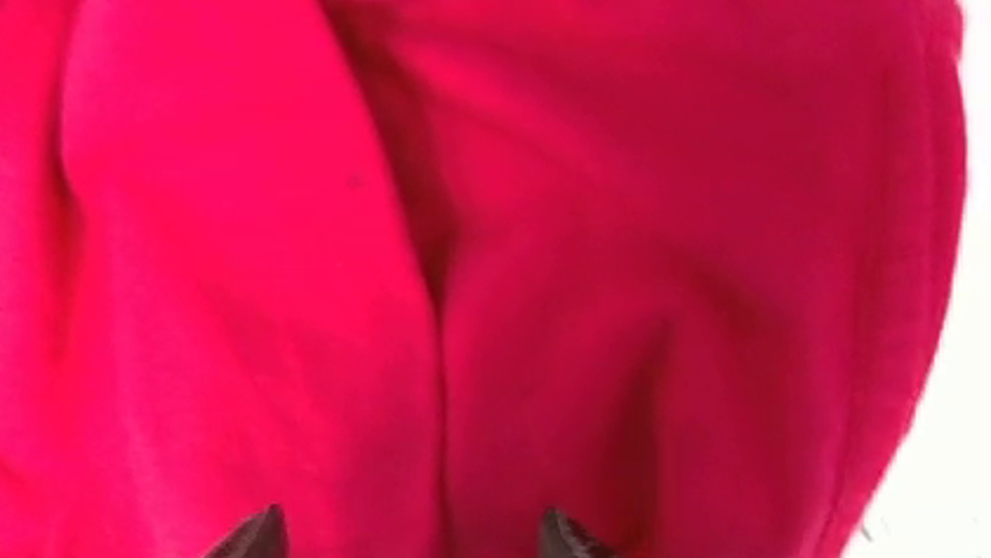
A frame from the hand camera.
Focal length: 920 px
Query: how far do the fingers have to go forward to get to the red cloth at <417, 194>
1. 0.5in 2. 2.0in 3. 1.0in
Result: 2
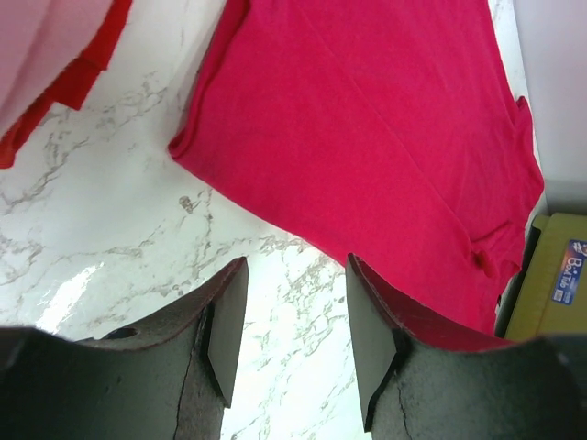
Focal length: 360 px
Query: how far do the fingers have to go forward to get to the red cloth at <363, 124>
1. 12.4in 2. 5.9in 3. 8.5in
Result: 2
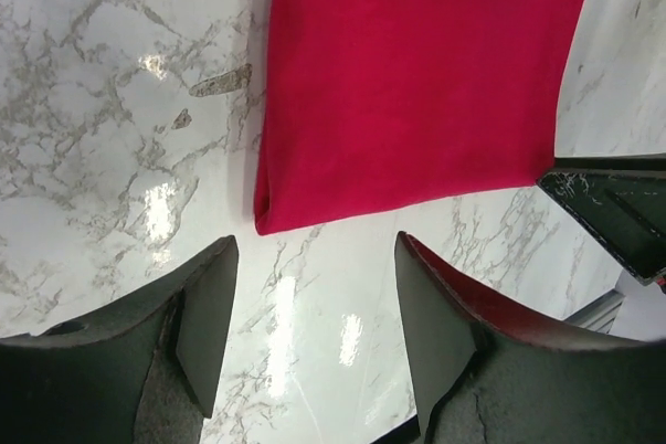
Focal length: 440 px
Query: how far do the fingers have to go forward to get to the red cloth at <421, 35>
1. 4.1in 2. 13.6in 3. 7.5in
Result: 1
